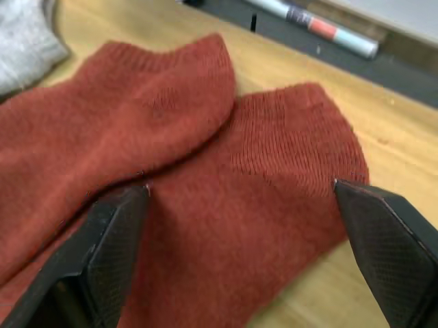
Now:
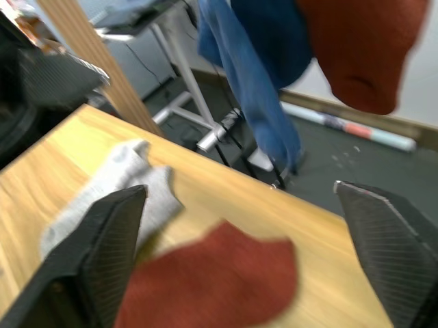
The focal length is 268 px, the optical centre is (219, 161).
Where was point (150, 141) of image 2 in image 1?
out of view
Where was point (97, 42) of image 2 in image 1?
out of view
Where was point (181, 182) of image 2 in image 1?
[71, 16]
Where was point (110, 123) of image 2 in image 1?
out of view
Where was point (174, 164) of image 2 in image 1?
out of view
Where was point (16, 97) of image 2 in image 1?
out of view
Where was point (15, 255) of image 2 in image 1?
out of view
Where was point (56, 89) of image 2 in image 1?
out of view
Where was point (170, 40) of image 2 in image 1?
out of view
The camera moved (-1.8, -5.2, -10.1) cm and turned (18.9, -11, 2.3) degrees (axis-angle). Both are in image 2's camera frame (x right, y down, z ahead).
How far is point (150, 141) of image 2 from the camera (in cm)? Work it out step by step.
In image 1: out of view, so can't triangulate
Estimated depth ≈ 38.3 cm
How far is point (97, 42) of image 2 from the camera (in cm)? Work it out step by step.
In image 1: out of view, so can't triangulate
Estimated depth ≈ 42.1 cm
